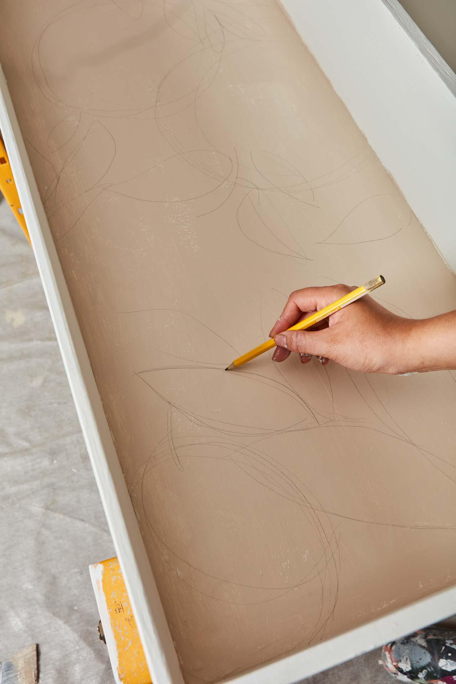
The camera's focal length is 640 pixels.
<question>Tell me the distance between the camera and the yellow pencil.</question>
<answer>around 582mm</answer>
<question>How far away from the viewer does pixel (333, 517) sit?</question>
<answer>around 537mm</answer>
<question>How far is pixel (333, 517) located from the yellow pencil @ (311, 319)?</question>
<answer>around 174mm</answer>
